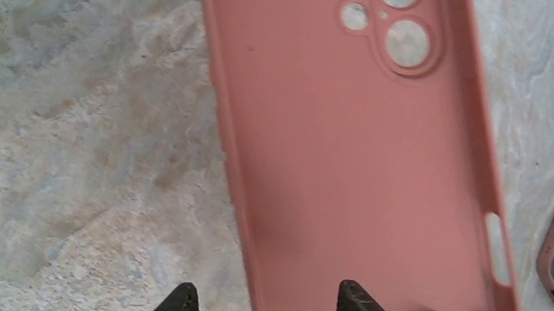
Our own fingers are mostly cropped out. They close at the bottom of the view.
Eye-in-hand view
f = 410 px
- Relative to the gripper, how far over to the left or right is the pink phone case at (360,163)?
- Estimate: 25 millimetres to the right.
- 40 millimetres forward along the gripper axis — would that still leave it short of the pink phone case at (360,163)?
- No.
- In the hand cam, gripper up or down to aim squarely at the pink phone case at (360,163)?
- Up, in its own frame.
